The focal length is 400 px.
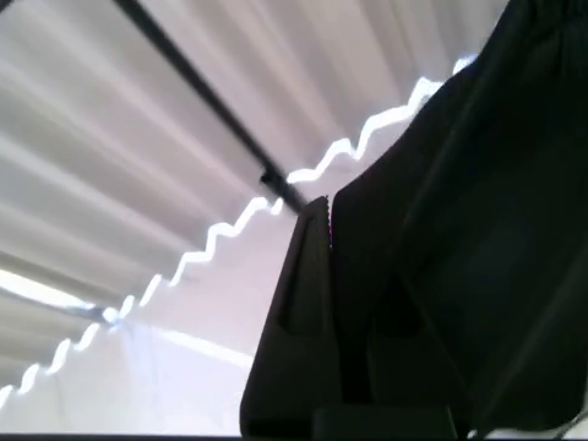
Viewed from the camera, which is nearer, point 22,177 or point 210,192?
point 22,177

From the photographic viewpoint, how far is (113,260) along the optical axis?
4.482ft

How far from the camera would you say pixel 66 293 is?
139.2 cm

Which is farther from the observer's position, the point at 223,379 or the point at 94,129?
the point at 223,379

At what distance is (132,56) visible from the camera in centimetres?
93.3

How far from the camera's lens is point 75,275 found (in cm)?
134.4

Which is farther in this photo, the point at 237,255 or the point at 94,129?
the point at 237,255

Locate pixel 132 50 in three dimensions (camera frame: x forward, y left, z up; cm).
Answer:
(92.3, 37.2, 39.2)

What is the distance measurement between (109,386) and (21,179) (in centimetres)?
88.9

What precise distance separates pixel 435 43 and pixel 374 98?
24.3cm

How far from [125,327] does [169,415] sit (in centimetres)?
42.9

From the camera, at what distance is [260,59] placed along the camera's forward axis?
106.4 cm

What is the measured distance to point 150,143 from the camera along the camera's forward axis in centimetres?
111.3

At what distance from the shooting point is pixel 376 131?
140.8cm

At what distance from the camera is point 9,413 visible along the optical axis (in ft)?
5.494

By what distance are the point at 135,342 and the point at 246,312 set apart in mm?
501

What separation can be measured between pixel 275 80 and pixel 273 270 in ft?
2.104

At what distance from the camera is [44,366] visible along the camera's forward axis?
5.388ft

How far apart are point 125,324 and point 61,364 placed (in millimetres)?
347

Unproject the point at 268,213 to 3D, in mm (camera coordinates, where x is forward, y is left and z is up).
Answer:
(1488, 94, 24)

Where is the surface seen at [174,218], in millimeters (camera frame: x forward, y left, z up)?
(1338, 399, 5)
